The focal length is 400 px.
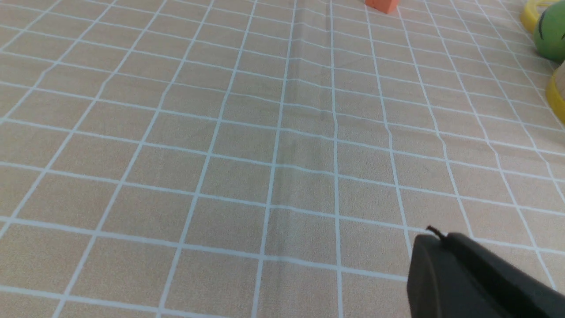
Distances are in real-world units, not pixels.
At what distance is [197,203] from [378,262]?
12.3cm

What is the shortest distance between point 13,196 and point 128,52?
18.0cm

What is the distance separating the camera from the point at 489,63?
1.612ft

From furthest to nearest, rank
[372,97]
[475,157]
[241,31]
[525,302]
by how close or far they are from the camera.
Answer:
[241,31] → [372,97] → [475,157] → [525,302]

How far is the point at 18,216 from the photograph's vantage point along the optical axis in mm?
231

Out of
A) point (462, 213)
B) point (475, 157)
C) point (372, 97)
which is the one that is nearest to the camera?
point (462, 213)

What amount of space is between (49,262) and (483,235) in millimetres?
281

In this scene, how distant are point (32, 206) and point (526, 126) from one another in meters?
0.437

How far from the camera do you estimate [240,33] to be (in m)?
0.440

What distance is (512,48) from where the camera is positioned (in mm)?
530

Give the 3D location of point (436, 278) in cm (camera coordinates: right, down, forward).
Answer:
(3.4, 2.6, 9.0)

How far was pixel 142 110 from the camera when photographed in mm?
317

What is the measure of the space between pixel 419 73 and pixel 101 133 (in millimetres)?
334

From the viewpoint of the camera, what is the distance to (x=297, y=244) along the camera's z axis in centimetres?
25.4

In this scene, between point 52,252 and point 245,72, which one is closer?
point 52,252

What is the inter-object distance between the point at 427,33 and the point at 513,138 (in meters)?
0.201

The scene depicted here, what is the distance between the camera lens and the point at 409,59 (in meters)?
0.470

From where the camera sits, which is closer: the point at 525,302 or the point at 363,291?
the point at 525,302

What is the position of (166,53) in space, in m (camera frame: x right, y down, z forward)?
(-0.114, -0.106, 0.382)

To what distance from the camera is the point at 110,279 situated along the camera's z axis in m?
0.215

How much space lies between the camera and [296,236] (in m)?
0.258

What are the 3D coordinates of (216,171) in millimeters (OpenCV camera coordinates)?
(-50, 5, 286)

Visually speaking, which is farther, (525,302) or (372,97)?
(372,97)
